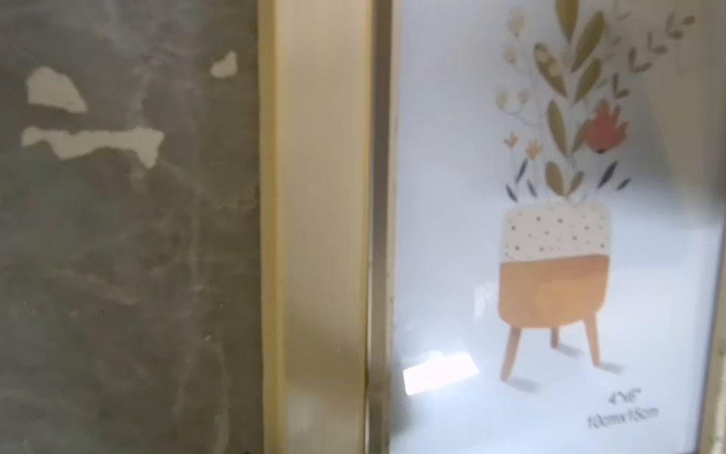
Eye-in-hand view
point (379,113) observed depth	9.7 cm
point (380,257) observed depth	10.3 cm
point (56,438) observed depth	9.7 cm
